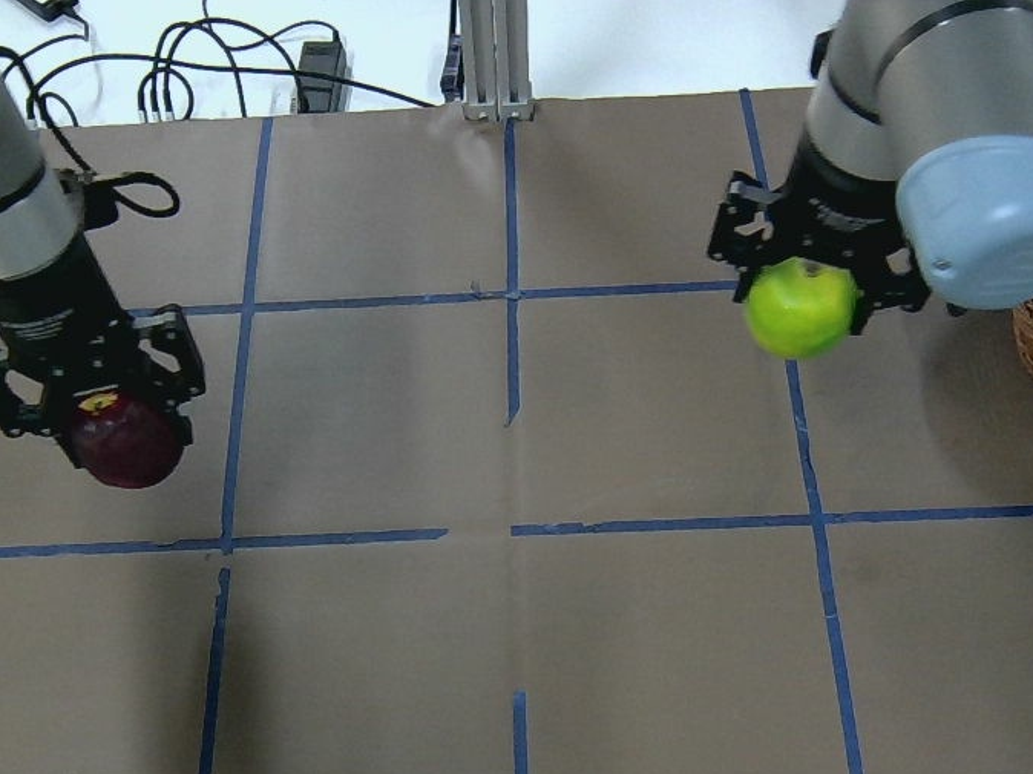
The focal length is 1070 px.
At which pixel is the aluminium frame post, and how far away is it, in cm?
(495, 31), 97.4 cm
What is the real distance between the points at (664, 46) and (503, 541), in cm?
67.8
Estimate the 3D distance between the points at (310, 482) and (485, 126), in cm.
41.2
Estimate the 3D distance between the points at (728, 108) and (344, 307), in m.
0.526
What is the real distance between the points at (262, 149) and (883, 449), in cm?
66.8
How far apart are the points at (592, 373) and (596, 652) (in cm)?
25.9
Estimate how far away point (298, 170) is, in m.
1.054
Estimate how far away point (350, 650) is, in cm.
84.8
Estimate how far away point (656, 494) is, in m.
0.893
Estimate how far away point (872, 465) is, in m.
0.896
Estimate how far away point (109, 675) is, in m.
0.853
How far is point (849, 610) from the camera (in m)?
0.841
